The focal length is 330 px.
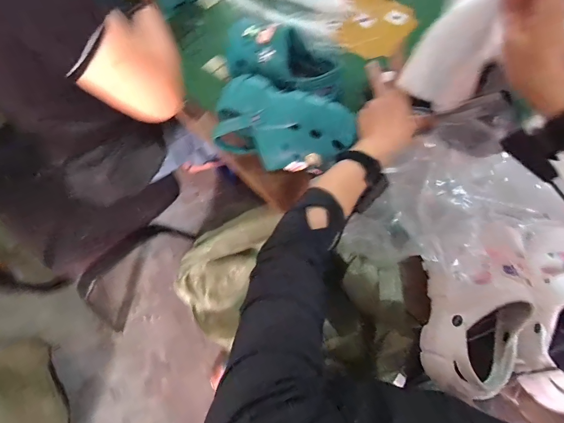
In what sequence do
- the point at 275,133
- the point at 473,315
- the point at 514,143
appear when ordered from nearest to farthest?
the point at 514,143
the point at 473,315
the point at 275,133

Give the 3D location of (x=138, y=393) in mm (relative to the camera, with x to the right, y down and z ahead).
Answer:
(-439, 554, 1001)

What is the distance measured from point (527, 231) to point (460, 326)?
186 mm

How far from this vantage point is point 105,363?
40.59 inches

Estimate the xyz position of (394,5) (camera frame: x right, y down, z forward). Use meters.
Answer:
(0.259, -0.474, 0.754)

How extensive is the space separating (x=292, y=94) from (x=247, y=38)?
172mm

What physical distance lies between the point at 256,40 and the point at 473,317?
0.578 m

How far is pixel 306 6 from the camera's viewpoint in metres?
0.783

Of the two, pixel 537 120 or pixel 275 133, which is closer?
pixel 537 120

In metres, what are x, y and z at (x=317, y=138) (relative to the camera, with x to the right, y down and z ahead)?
(0.056, -0.115, 0.516)

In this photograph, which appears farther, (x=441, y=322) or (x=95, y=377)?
(x=95, y=377)

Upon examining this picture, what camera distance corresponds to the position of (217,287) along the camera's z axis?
0.642 metres

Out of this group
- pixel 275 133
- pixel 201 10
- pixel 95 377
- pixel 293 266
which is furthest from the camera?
pixel 95 377

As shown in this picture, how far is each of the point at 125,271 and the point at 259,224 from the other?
2.439 ft

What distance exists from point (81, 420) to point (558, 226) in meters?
1.242

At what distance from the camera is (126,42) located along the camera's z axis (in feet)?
1.601

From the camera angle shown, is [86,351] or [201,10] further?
[86,351]

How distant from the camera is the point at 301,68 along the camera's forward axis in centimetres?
60.8

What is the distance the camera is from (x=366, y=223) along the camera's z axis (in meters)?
0.545

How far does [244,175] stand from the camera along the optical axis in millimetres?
596

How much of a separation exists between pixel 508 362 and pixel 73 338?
114.6 centimetres

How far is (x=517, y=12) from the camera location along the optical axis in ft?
1.080

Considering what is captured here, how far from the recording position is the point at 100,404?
98.1cm
